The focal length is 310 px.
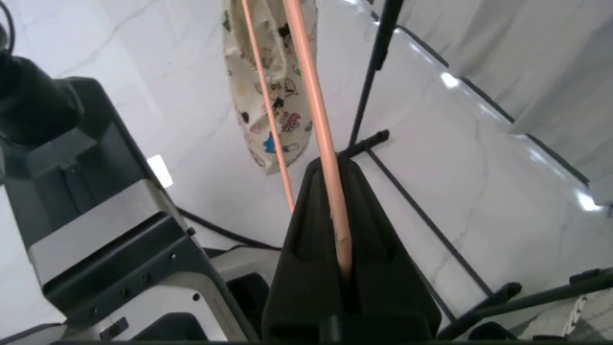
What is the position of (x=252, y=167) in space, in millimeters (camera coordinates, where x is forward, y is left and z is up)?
(1244, 205, 24)

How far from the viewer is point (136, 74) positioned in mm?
1454

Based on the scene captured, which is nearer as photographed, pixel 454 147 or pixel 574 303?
pixel 574 303

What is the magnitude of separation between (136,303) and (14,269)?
3.414ft

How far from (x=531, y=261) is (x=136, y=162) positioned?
4.297 ft

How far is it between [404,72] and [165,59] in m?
1.184

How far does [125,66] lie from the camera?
1472mm

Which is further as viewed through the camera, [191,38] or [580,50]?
[191,38]

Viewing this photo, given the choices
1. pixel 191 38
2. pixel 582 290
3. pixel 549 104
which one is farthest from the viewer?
pixel 191 38

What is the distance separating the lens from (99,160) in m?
0.378

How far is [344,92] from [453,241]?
0.801m

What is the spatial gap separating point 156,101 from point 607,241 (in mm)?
1913

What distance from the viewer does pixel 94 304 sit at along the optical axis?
32.7 cm

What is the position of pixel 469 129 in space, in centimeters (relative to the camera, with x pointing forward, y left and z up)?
(139.2, -74.9, 19.6)

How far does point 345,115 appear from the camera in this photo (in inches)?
55.22

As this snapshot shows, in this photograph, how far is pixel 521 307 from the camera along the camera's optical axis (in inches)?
30.01

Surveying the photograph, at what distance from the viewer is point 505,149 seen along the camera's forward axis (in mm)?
1346

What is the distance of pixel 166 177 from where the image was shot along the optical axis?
1.208m

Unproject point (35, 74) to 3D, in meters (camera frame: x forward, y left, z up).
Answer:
(0.341, 0.297, 0.110)

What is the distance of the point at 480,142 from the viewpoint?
53.51 inches

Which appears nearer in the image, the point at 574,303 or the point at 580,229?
the point at 574,303

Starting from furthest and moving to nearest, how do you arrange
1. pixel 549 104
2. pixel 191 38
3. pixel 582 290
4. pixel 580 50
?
pixel 191 38 > pixel 549 104 > pixel 580 50 > pixel 582 290

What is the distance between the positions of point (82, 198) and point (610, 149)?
163.5 cm
